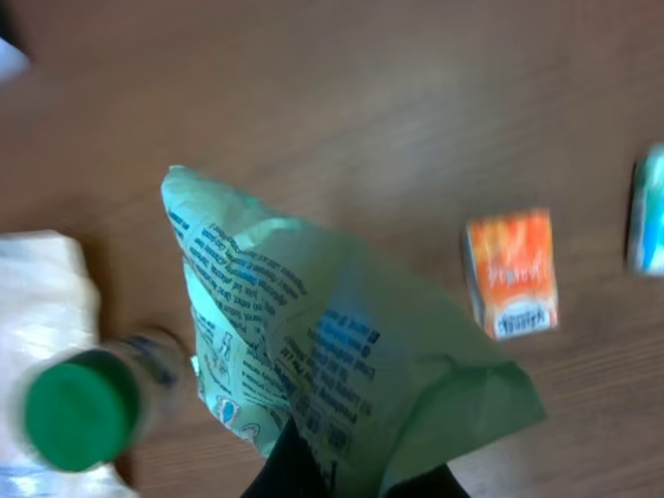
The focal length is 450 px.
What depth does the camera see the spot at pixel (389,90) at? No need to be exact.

The camera is 31 centimetres from the spot at pixel (389,90).

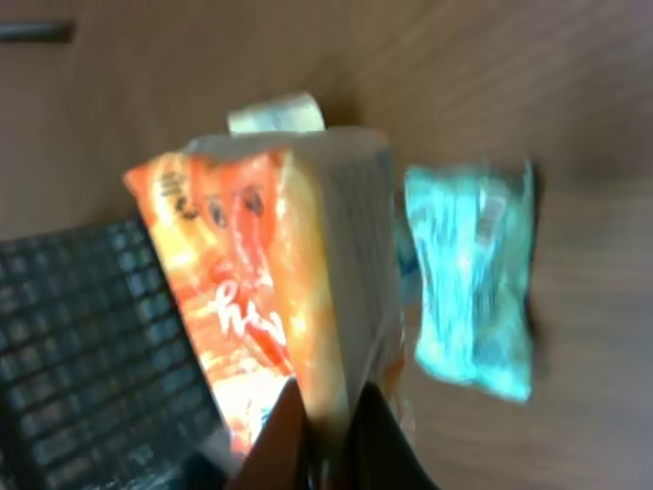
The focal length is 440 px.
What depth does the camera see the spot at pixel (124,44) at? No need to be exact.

The camera is 57 centimetres from the spot at pixel (124,44).

